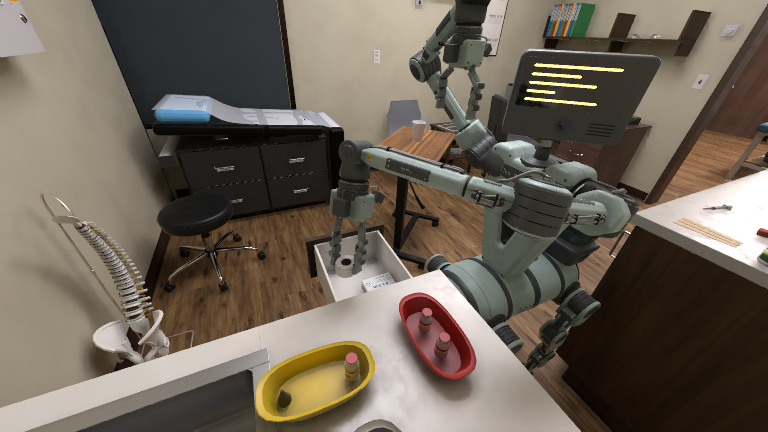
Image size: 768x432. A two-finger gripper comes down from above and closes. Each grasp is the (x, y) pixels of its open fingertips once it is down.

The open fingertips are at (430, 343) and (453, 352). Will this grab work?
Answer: Yes

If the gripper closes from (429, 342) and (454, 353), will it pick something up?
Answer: Yes

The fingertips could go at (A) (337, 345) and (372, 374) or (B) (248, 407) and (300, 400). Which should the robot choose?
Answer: B

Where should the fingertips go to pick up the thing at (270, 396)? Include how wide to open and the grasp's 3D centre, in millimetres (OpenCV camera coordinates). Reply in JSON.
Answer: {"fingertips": [[335, 377], [371, 343]], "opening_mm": 87, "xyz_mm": [-53, 257, 505]}

